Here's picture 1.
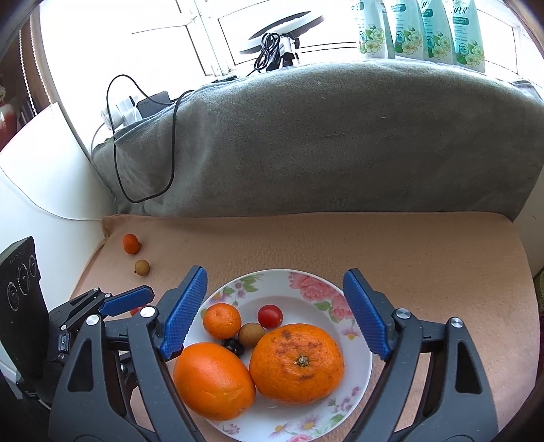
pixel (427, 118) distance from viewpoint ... 138 mm
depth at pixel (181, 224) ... 360 mm
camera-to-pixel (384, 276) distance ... 195 mm
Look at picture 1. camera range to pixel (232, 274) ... 257 mm
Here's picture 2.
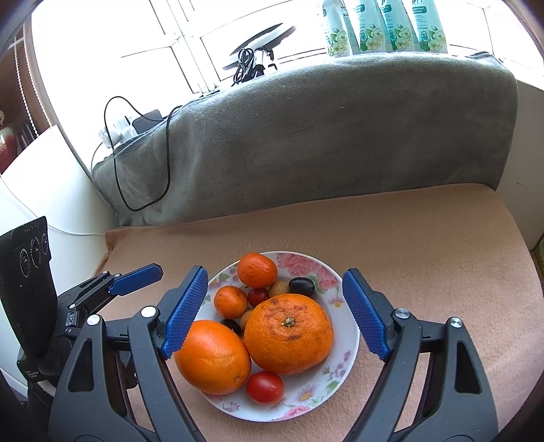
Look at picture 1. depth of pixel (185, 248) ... 317 mm
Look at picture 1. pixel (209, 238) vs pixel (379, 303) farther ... pixel (209, 238)
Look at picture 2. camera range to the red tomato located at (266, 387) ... 119 mm
